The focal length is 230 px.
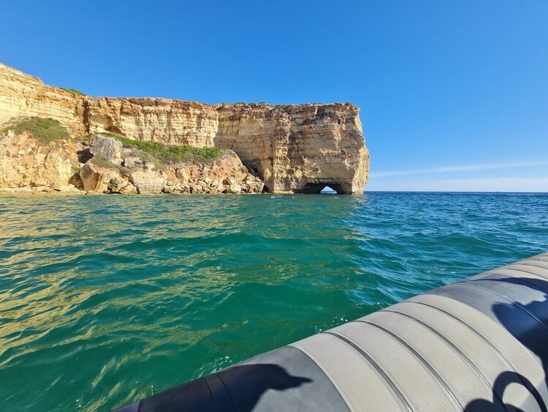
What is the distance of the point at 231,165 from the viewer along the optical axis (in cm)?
3836

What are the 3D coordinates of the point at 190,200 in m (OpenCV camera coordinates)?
(-7.73, -0.54, 21.48)

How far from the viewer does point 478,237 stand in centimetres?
764

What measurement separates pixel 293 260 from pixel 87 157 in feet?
112

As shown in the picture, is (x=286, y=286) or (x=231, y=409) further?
(x=286, y=286)

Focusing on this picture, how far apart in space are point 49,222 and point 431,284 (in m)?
12.3

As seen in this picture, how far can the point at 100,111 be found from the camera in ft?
114

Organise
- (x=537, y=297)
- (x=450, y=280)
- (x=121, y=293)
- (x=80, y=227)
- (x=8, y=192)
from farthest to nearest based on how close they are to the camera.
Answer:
(x=8, y=192), (x=80, y=227), (x=450, y=280), (x=121, y=293), (x=537, y=297)

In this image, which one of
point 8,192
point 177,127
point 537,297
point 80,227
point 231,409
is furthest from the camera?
point 177,127

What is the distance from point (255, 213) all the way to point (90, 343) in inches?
438

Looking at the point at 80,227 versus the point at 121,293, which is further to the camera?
the point at 80,227

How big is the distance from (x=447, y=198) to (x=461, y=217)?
37.3 m

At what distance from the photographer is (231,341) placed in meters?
2.62

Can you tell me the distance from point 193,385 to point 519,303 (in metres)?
2.23

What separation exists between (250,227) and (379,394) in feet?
26.6

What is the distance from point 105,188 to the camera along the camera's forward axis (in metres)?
25.8

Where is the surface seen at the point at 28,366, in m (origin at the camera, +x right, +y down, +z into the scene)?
(-2.30, 1.49, 2.16)

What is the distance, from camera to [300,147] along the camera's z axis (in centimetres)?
4044

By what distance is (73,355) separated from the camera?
232 cm

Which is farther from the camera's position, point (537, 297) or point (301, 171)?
point (301, 171)

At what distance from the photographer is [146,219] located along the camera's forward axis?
33.4ft

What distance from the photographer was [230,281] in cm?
414

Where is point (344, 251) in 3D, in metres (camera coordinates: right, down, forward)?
(1.81, 1.18, 6.03)
